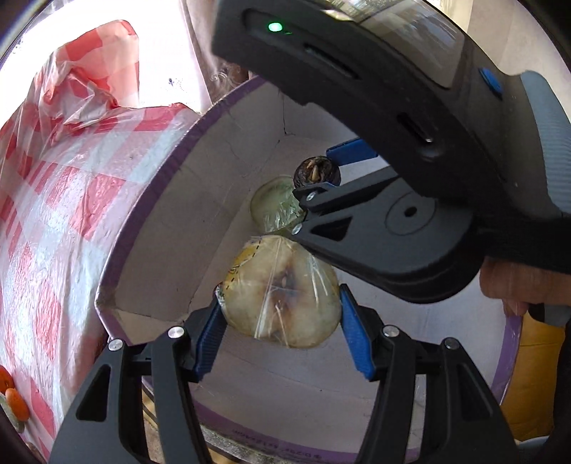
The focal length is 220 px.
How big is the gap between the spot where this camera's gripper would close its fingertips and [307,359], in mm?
88

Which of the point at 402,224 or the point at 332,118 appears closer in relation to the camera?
the point at 402,224

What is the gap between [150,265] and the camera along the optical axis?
0.440 ft

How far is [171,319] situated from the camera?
170 millimetres

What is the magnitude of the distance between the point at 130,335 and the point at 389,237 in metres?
0.132

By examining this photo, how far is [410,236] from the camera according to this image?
47mm

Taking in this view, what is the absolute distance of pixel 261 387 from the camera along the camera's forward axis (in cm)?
16.0

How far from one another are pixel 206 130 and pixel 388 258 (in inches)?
6.73

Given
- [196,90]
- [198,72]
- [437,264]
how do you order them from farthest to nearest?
1. [196,90]
2. [198,72]
3. [437,264]

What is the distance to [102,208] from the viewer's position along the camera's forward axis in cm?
12.5

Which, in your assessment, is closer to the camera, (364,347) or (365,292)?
(364,347)

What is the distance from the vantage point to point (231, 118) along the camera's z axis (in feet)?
0.599

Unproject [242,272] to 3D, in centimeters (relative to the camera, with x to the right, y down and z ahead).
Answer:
(-2.1, 1.8, 10.7)

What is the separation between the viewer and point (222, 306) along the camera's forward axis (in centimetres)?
9.9

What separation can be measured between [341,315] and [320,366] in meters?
0.099

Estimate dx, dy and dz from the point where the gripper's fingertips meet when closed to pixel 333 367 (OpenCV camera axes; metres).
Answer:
(0.044, 0.083, 0.035)

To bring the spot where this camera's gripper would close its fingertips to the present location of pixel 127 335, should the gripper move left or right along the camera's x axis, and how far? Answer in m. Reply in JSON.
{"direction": "left", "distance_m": 0.087}

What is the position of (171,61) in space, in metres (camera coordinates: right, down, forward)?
(-0.491, -0.756, 0.636)

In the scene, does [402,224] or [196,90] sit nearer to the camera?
[402,224]

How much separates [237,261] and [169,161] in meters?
0.090

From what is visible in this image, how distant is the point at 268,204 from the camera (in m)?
0.208

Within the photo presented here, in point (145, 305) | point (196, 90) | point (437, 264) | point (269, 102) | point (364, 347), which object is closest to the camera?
point (437, 264)

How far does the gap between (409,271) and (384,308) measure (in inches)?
6.75

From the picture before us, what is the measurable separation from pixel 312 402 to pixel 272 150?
0.976 ft

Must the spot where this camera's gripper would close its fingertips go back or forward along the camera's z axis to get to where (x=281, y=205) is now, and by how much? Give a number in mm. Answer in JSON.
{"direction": "forward", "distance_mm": 72}

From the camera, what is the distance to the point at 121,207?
0.123 m

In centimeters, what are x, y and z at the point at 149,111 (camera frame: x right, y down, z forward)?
(-14.2, -13.0, 17.3)
